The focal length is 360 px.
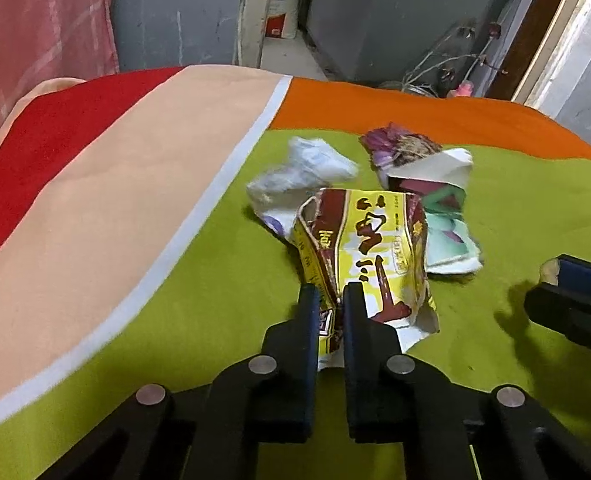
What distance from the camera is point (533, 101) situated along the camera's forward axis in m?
0.728

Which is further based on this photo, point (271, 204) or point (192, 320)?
point (271, 204)

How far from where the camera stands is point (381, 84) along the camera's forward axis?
0.961 metres

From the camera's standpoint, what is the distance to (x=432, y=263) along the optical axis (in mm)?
148

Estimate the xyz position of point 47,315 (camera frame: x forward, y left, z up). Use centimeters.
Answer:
(10.0, 8.5, -2.8)

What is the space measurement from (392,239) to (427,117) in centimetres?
13.1

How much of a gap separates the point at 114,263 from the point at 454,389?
0.115 metres

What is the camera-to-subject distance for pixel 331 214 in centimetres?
12.1

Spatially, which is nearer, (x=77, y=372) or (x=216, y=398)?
(x=216, y=398)

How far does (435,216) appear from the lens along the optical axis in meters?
0.160

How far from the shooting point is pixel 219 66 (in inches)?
9.45

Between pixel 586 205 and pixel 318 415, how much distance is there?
0.225 meters

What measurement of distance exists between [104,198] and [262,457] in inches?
4.43

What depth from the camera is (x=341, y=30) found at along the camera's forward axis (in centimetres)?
101.9

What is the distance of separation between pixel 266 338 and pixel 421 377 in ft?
0.135

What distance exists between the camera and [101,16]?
0.325 m

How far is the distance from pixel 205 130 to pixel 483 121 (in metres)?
0.201

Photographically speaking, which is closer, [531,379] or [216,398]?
[216,398]

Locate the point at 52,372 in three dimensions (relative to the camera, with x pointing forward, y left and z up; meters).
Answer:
(0.089, 0.077, -0.043)

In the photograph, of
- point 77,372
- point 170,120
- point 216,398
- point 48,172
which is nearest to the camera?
point 216,398

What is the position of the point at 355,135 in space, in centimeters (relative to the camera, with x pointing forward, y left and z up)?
(18.9, -3.3, 5.7)

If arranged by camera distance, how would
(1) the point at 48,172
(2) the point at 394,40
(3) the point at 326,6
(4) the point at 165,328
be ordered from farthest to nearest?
(3) the point at 326,6, (2) the point at 394,40, (1) the point at 48,172, (4) the point at 165,328

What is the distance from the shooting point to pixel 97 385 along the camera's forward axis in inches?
3.65
